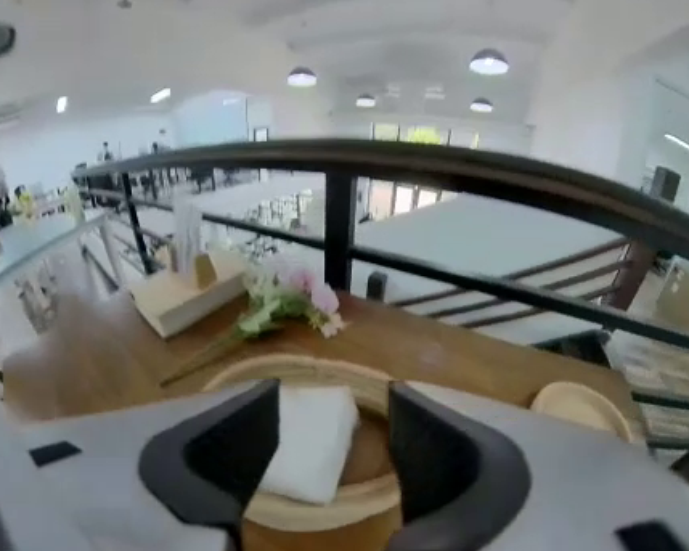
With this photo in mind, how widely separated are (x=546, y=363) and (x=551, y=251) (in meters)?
1.41

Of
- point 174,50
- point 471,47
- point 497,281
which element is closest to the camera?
point 497,281

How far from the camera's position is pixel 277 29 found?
3.15 m

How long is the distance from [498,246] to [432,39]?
467.9cm

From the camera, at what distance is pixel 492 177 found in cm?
31.2

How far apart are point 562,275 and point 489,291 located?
159.7cm

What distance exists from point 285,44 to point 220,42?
1.41 metres

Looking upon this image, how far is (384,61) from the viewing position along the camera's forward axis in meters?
4.27

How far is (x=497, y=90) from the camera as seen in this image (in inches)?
152.38

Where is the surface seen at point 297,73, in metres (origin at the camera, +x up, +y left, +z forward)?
(3.365, 0.767, 3.217)

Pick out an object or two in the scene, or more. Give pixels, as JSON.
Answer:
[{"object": "shallow oval wooden container", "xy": [304, 511]}]

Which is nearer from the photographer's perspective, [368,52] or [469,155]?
[469,155]

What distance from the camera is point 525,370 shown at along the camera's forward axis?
32.7 cm

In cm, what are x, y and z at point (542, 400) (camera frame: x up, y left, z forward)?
(-17.8, -27.1, 26.6)

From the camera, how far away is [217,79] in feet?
10.72

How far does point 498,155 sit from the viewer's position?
31.3 cm

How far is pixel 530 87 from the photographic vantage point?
3.43 m

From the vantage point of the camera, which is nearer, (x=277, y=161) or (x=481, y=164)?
(x=481, y=164)
